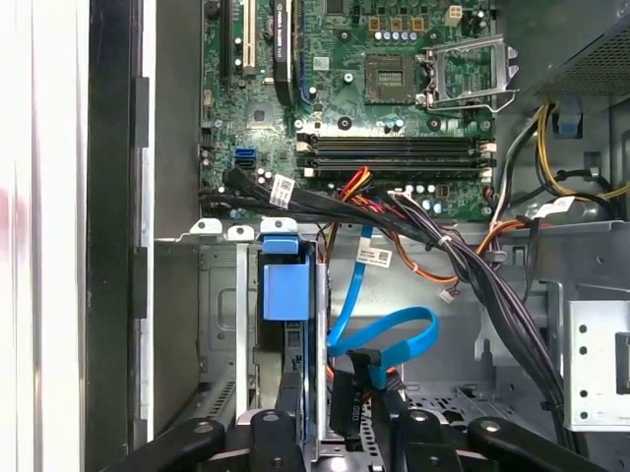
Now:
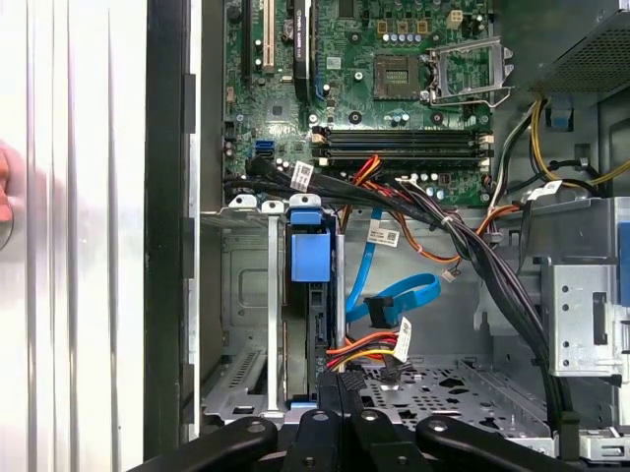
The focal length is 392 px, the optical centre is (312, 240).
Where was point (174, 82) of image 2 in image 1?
[123, 87]
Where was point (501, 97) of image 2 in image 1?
[504, 102]
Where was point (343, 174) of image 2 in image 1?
[330, 186]
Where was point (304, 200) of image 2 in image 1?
[278, 224]
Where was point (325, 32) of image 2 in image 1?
[312, 30]
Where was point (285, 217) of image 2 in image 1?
[257, 244]
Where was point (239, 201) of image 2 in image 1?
[202, 226]
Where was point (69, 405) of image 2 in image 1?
[32, 437]
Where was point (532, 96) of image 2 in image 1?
[538, 100]
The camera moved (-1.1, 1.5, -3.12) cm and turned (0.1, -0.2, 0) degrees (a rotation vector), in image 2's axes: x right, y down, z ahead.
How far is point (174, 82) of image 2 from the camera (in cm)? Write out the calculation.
Match in image 1: (123, 87)
Lens distortion: small
Corrected for the turn = (123, 87) rotated by (-0.1, 0.2, 0) degrees = (125, 88)
Parallax in x = 125 - 174 = -49 px
Pixels from centre = 125 - 312 = -187 px
Depth = (focal length * move right - pixels from centre * move ahead) / parallax = (392 * (-1.1) - (-187) * (-3.12)) / (-49) = (-431.2 - 583.44) / (-49) = -1014.64 / (-49) = 20.7 cm
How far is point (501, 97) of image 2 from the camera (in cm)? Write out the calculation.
Match in image 1: (504, 102)
Lens distortion: small
Corrected for the turn = (504, 102) rotated by (-0.1, 0.2, 0) degrees = (506, 103)
Parallax in y = 103 - 97 = 6 px, too small to triangulate
Depth by eye: about 34.5 cm
